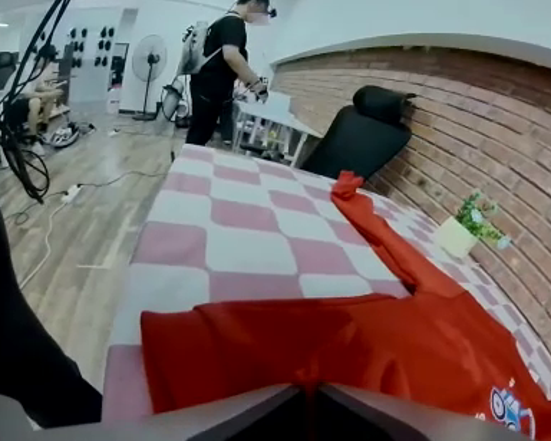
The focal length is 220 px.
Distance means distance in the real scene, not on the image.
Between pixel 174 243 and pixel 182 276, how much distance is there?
0.043 m

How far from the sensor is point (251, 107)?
1715mm

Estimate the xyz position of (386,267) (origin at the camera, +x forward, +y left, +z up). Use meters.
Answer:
(0.279, -0.159, -0.063)

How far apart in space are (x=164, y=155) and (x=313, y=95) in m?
1.665

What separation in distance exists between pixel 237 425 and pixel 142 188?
200.5 cm

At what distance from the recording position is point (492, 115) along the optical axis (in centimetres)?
51.5

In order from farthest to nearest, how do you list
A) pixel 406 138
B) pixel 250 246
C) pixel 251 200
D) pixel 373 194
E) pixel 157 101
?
pixel 157 101
pixel 406 138
pixel 373 194
pixel 251 200
pixel 250 246

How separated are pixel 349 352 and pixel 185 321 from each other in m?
0.116

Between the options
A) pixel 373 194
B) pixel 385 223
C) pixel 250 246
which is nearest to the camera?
pixel 250 246

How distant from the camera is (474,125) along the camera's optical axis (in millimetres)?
580

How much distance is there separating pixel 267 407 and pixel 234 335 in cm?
6.3

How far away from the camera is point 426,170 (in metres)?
0.749

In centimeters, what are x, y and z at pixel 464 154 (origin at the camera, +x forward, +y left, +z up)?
(60.6, -64.0, 27.5)

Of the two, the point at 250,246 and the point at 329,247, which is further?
the point at 329,247

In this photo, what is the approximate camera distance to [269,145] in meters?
1.664

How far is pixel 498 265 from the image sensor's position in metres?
0.425

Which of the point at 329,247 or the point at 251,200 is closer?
the point at 329,247

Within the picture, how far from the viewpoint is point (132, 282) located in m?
0.152

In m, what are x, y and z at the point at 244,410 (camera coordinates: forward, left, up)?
(0.066, 0.016, -0.073)

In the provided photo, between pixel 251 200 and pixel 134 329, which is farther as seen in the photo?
pixel 251 200

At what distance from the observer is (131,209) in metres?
1.466

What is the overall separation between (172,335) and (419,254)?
1.128 feet

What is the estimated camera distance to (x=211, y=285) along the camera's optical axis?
0.561ft
